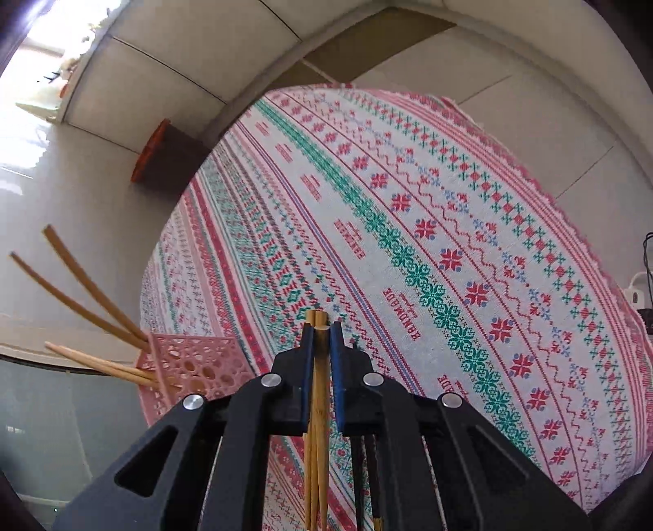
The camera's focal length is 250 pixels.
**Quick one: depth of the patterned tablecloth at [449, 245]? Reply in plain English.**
Somewhere near 6.1 inches.

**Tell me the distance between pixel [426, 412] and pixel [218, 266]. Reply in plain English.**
Just about 11.1 inches.

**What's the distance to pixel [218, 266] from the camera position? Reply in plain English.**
It's about 11.5 inches away.

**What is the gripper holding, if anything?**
It appears to be holding thin wooden sticks between its jaws.

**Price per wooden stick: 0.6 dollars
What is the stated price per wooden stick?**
0.6 dollars

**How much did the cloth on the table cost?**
The photo can't tell us what the cloth cost.

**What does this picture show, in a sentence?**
A wide-angle view of black gripper jaws with thin wooden sticks between them, above a table covered in a red, green and white patterned cloth, with a pink perforated container holding more sticks nearby.

